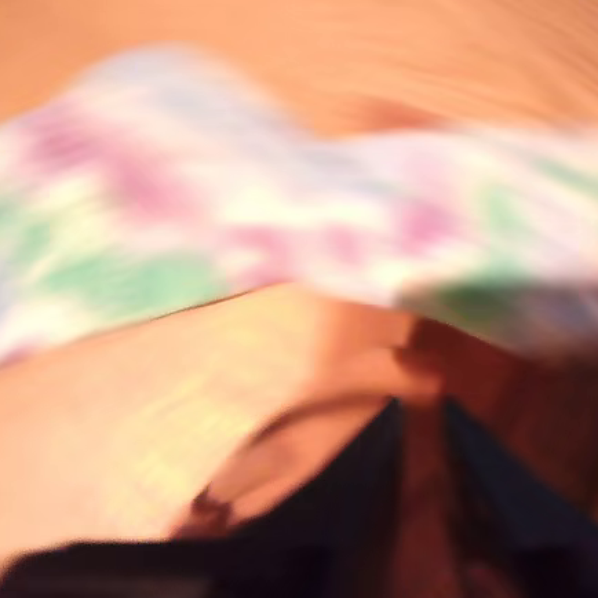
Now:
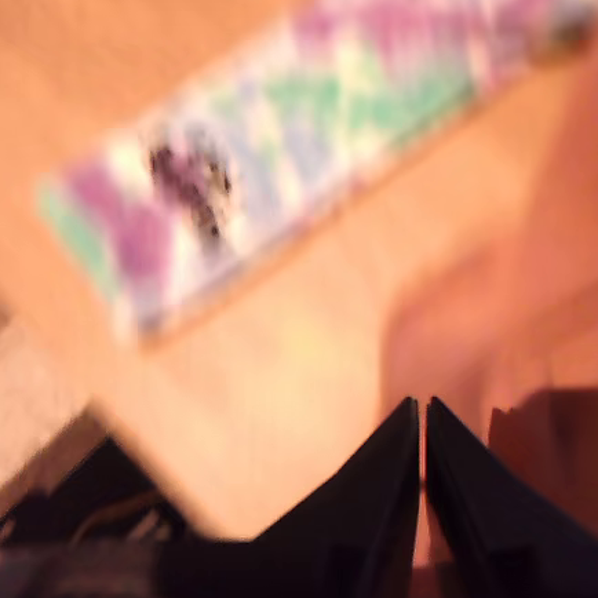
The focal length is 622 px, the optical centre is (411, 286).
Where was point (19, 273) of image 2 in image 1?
out of view
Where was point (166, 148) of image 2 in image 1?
out of view
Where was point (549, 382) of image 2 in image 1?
hidden
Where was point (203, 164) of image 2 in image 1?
out of view
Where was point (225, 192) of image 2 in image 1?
out of view
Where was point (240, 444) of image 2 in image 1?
out of view
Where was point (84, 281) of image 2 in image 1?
out of view
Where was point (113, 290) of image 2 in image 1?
out of view
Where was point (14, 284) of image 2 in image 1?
out of view
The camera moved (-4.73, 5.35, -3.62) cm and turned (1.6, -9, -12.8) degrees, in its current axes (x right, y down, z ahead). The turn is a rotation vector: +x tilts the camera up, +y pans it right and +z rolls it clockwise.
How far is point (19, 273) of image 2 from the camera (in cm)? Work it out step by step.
Same point in image 1: out of view, so can't triangulate
Estimated depth ≈ 24.5 cm
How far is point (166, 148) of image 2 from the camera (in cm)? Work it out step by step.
Same point in image 1: out of view, so can't triangulate
Estimated depth ≈ 24.6 cm
